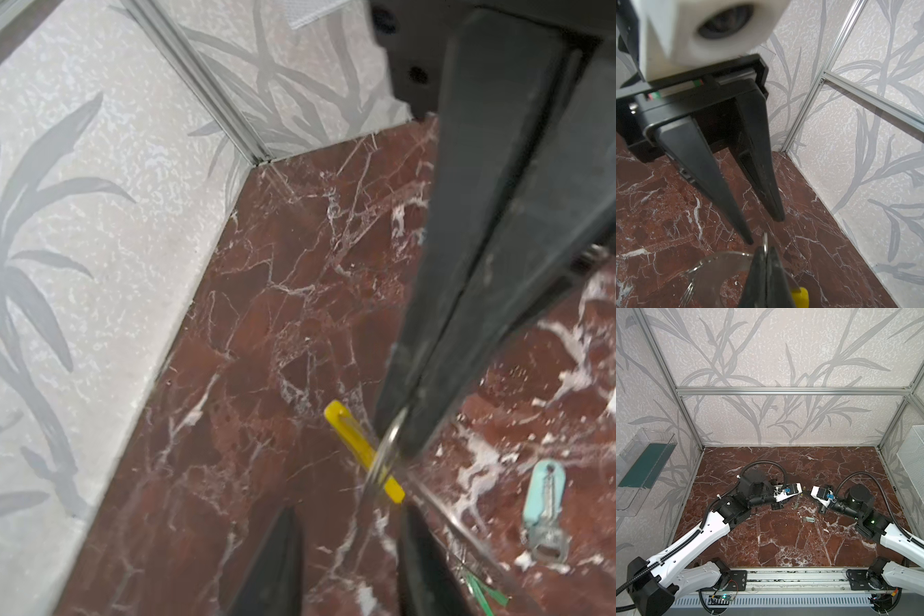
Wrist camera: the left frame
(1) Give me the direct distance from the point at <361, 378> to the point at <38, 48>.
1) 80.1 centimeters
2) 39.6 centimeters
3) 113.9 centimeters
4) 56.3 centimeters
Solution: 4
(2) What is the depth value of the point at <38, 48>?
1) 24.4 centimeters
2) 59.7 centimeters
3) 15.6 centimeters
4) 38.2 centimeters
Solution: 2
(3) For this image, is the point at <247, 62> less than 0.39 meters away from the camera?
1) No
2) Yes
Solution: 1
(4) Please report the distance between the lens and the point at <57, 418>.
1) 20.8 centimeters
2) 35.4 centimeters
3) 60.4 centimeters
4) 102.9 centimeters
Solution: 3
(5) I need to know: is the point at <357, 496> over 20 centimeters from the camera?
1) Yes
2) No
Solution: 1
